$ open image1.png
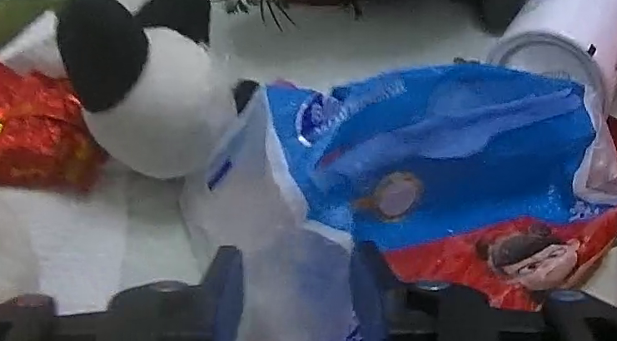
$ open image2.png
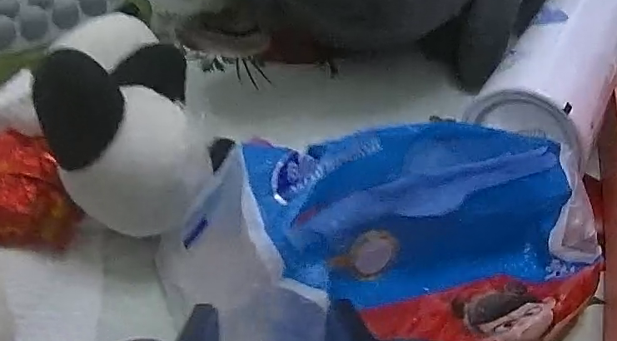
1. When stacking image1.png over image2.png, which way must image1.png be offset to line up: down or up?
Down.
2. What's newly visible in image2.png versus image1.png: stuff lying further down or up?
Up.
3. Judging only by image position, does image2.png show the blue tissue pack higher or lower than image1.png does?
Lower.
